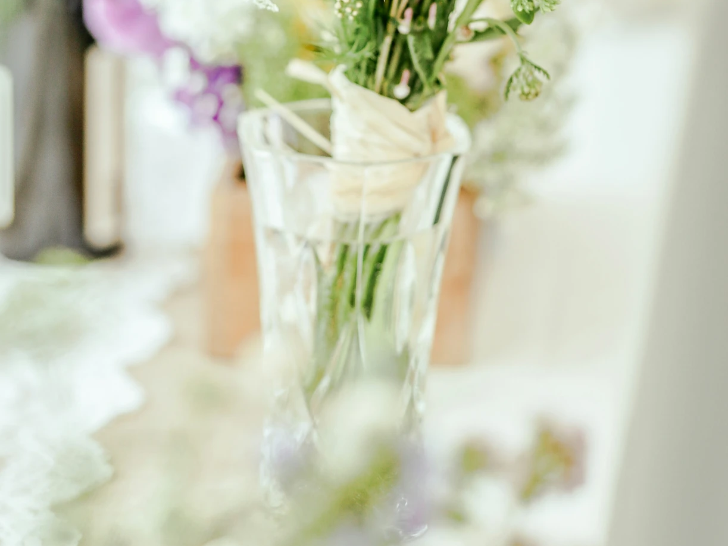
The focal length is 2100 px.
the raffia ribbon bow at (376, 144) distance from lens ... 82 cm
the glass vase at (342, 270) ↔ the raffia ribbon bow at (376, 144) distance ... 5 cm
lens-to-wine bottle at (54, 29) distance ... 109 cm
the spot at pixel (362, 328) distance from the wine bottle at (54, 29) ... 32 cm
extra camera distance the spot at pixel (75, 326) compared to the glass vase at (342, 270) ... 19 cm
camera-to-spot at pixel (293, 409) distance ... 85 cm
the spot at pixel (362, 328) distance from viewpoint ... 84 cm
the spot at pixel (15, 420) camera depth ... 95 cm
